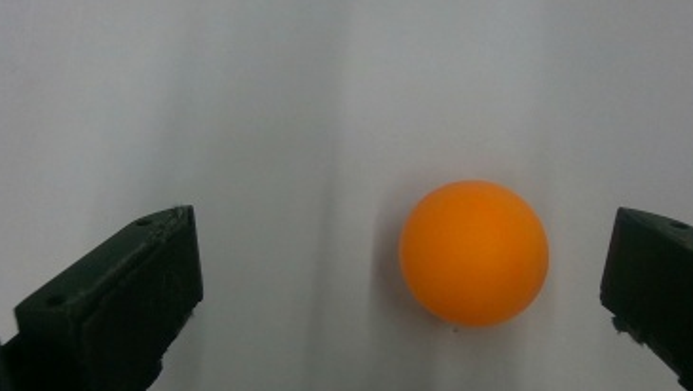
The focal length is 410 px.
How much distance lies between pixel (576, 300) and the ball located at (473, 251), point to point? 2.2 inches
Which one's nearer, pixel (581, 253) or the ball located at (473, 251)? The ball located at (473, 251)
Estimate the distance that separates pixel (581, 253) and pixel (384, 126). 3.1 inches
How far does pixel (196, 200) sit from pixel (209, 164)? 0.6 inches
